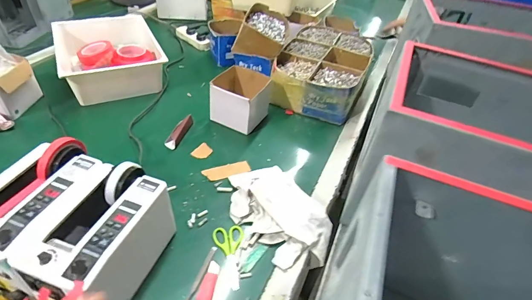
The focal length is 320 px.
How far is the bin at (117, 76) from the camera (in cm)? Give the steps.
Endpoints: (55, 60), (168, 60)
Physical size: about 36.2 cm
Apparent size = 168 - 55 = 113 px
Depth = focal length * physical size / apparent size = 320 * 36.2 / 113 = 102.5 cm
